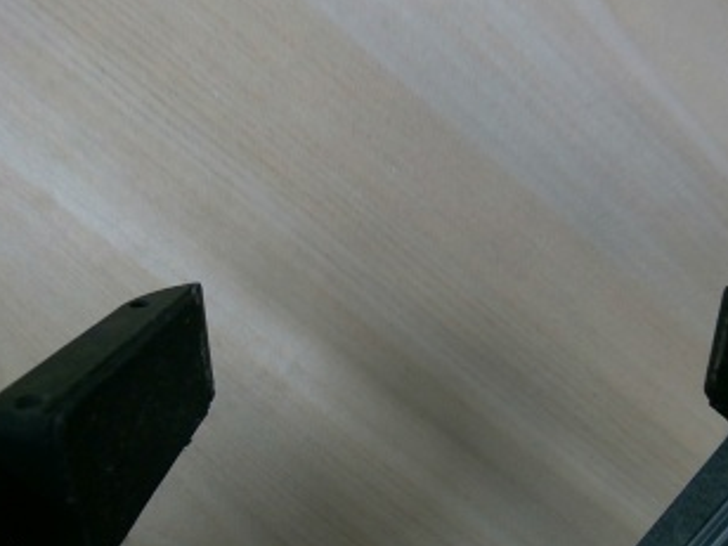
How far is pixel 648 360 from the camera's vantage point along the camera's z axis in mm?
140

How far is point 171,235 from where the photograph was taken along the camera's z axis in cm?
14.1

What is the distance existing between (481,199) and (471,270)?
20 mm

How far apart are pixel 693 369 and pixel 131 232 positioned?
16.1 cm

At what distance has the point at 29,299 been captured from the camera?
5.68 inches

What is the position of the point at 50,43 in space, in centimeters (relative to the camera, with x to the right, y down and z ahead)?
(-7.9, -5.9, 13.8)

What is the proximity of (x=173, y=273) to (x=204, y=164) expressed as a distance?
0.03 metres

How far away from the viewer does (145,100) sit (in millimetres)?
138

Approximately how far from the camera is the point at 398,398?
0.470ft

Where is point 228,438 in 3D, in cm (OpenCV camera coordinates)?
(-3.7, 4.6, 14.6)

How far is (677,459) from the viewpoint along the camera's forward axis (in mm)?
142

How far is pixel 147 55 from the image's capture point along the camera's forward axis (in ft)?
0.45

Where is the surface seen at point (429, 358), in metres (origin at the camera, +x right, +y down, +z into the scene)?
(0.018, 0.024, 0.142)

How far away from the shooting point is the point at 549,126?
0.442 ft

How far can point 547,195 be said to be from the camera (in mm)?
137

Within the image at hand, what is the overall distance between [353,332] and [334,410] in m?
0.02

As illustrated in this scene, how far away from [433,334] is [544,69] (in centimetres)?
7.8

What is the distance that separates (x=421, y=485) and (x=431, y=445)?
0.040 ft
